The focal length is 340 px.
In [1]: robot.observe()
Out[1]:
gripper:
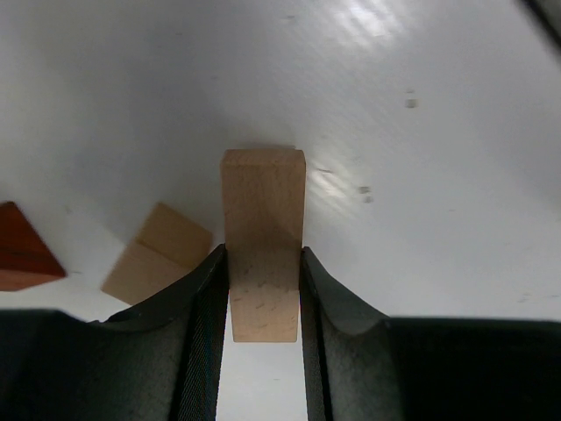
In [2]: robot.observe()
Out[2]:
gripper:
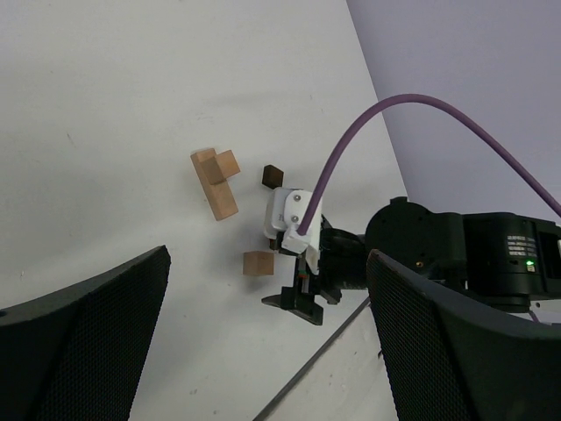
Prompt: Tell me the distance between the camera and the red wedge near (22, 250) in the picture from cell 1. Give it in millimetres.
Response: 141

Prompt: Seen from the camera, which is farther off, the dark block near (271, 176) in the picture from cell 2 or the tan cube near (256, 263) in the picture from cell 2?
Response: dark block

